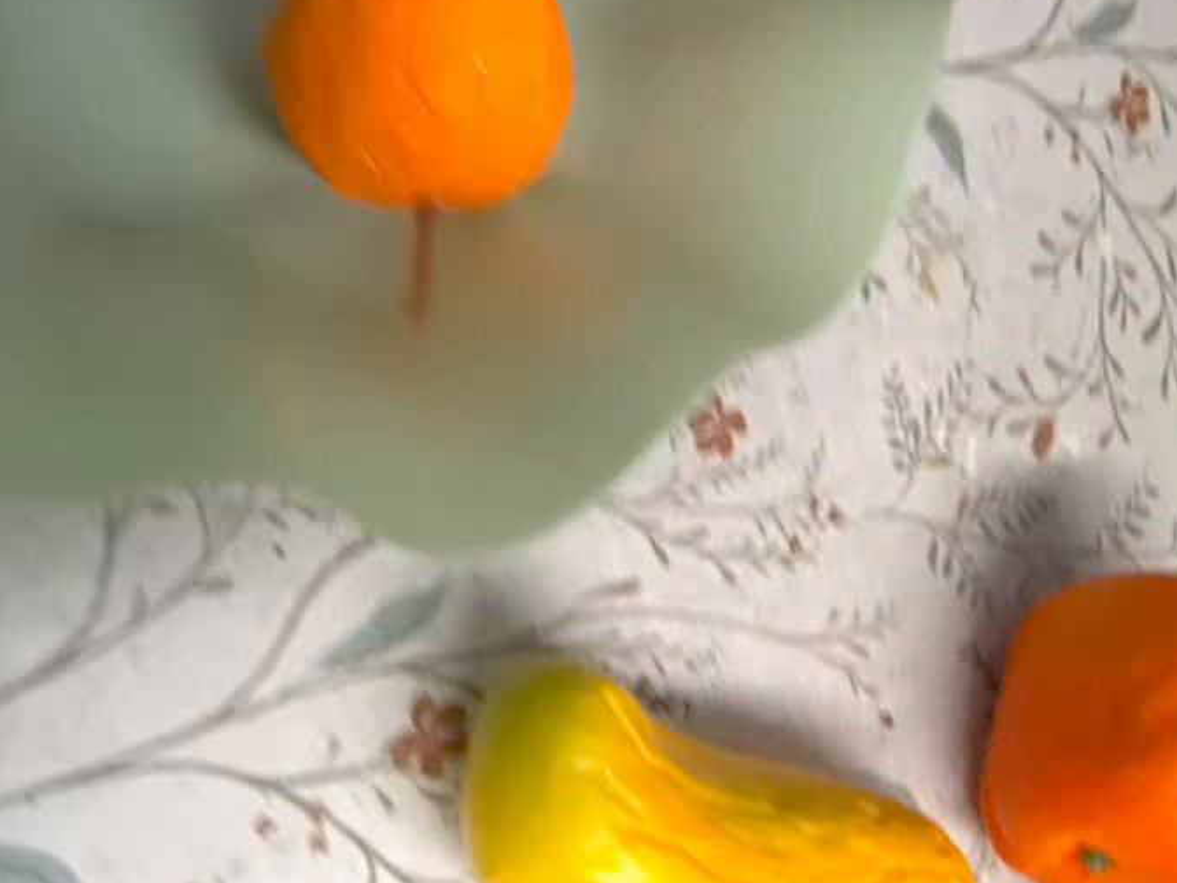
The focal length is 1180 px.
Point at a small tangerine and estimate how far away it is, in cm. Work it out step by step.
Position in the image: (415, 53)
Opposite edges: (271, 95), (563, 19)
Size in the image = sqrt((563 - 271)^2 + (95 - 19)^2) = 302 px
Real size: about 4.9 cm
Distance = focal length * real size / size in the image = 1180 * 4.9 / 302 = 19.1 cm
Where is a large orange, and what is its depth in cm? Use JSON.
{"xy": [1165, 754], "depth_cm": 24.1}
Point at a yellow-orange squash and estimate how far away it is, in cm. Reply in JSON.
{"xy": [713, 873], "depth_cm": 20.6}
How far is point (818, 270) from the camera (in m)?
0.205
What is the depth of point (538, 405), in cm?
17.9
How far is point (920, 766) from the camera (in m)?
0.287
